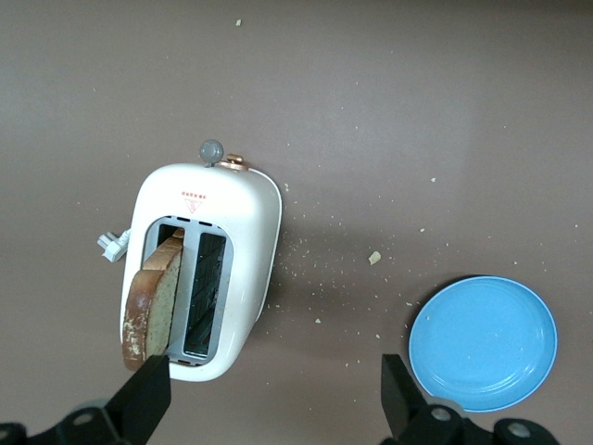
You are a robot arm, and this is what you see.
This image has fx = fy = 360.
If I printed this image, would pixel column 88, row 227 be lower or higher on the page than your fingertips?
higher
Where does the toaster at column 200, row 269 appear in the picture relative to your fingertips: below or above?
above
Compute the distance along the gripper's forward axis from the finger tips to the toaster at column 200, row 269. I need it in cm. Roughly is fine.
20
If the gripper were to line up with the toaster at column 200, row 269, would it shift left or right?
left
